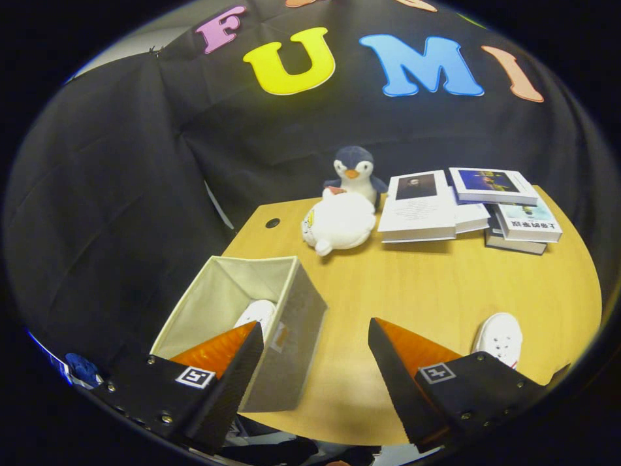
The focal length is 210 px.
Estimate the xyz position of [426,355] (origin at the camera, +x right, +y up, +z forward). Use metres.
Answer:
(0.060, -0.072, 0.081)

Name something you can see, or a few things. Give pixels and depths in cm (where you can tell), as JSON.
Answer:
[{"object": "white plush toy", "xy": [339, 223], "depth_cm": 47.6}, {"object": "white shoe", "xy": [499, 337]}, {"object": "penguin plush", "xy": [354, 170], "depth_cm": 51.1}, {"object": "wooden desk", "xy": [413, 285], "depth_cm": 37.7}, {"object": "open fabric storage box", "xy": [288, 324], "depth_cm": 25.3}]

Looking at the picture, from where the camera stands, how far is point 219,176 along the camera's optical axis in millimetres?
932

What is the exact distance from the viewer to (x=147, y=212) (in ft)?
2.290

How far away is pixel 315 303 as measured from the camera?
349 millimetres

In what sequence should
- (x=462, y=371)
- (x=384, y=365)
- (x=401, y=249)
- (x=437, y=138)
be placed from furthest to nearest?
1. (x=437, y=138)
2. (x=401, y=249)
3. (x=384, y=365)
4. (x=462, y=371)

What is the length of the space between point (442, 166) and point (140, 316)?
1344 mm

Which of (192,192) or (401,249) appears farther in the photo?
(192,192)

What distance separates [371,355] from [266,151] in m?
0.837

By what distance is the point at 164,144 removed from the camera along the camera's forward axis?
71.2 cm

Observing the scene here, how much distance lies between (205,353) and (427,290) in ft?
1.282

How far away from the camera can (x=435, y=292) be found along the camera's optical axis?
1.123 feet

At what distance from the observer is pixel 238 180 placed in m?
0.920

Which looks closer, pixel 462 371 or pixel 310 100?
pixel 462 371

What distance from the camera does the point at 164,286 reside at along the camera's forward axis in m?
0.749

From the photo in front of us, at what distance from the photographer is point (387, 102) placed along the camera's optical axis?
0.535 meters

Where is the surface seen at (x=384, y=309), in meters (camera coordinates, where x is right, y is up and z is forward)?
(0.139, -0.162, 0.359)

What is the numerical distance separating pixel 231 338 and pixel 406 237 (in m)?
0.404
